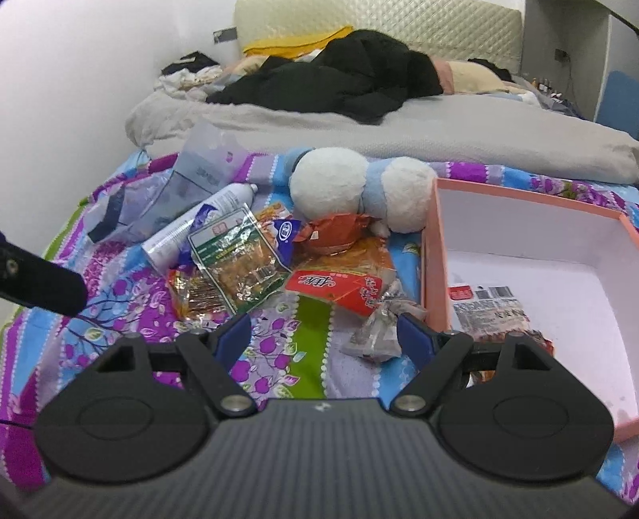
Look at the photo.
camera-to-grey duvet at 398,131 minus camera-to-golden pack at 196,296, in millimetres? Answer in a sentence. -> The depth of the grey duvet at 398,131 exceeds that of the golden pack at 196,296 by 216 mm.
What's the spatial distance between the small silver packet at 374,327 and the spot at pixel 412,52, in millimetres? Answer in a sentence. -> As the crow flies, the small silver packet at 374,327 to the spot at pixel 412,52 is 785 mm.
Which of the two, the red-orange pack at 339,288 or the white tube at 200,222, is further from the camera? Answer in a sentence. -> Of the red-orange pack at 339,288 and the white tube at 200,222, the one farther from the camera is the white tube.
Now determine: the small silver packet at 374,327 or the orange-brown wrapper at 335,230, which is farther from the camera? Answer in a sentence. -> Comparing the small silver packet at 374,327 with the orange-brown wrapper at 335,230, the object at greater depth is the orange-brown wrapper.
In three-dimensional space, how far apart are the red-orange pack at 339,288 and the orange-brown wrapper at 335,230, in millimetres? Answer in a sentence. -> The distance from the red-orange pack at 339,288 to the orange-brown wrapper at 335,230 is 93 mm.
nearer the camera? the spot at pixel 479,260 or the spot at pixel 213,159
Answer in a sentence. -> In this photo, of the spot at pixel 479,260 and the spot at pixel 213,159, the one closer to the camera is the spot at pixel 479,260.
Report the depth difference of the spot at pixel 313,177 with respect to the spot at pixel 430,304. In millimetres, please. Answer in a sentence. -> The distance from the camera to the spot at pixel 313,177 minus the distance to the spot at pixel 430,304 comes out to 140 mm.
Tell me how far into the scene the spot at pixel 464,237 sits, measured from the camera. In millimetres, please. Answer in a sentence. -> Seen from the camera, the spot at pixel 464,237 lies at a depth of 395 mm.
